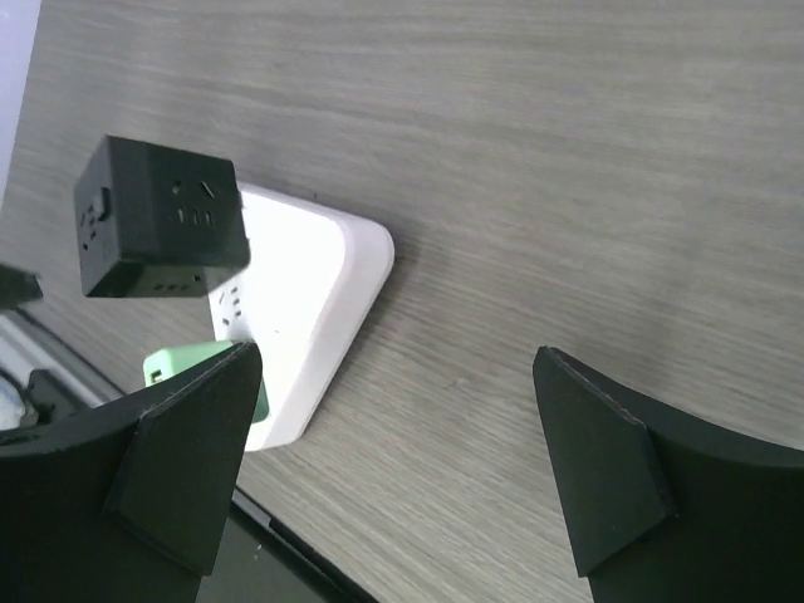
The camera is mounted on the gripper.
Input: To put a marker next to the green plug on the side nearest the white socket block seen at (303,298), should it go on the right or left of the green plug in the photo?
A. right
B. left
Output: A
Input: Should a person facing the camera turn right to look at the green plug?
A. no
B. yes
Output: B
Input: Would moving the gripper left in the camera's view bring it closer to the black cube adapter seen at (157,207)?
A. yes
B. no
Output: A
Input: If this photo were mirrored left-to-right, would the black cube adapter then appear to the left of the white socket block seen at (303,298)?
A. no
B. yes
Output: A
